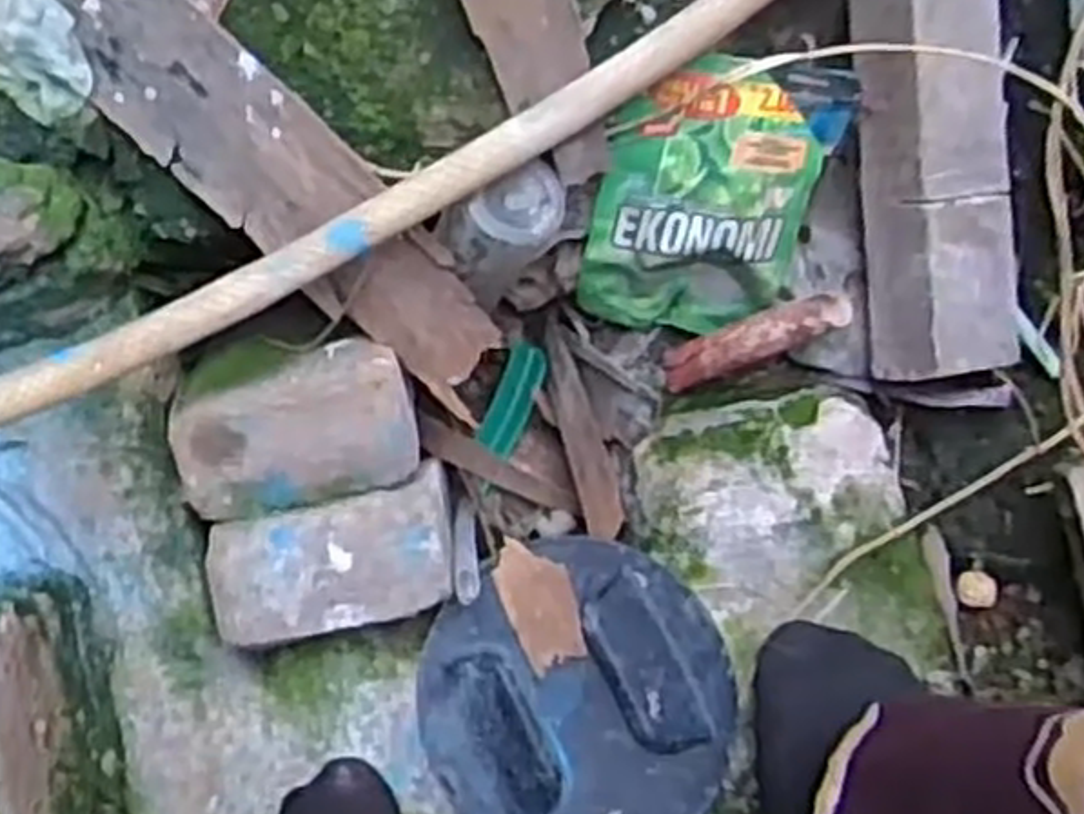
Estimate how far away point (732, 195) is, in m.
0.60
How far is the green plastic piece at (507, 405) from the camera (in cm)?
70.6
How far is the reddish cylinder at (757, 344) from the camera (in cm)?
63.4
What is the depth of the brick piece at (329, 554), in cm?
58.1
